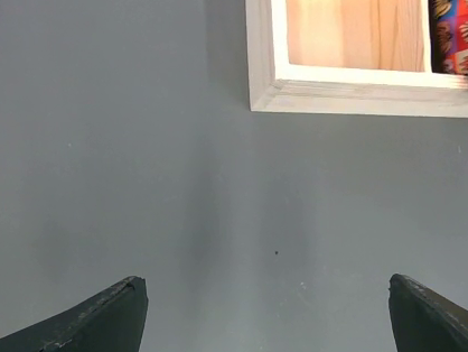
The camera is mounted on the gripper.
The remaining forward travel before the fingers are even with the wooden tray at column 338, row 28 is 17 centimeters.
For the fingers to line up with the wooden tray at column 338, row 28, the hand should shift 4 centimeters right.
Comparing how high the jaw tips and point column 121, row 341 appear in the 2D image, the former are higher.
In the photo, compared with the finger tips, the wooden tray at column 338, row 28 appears higher.
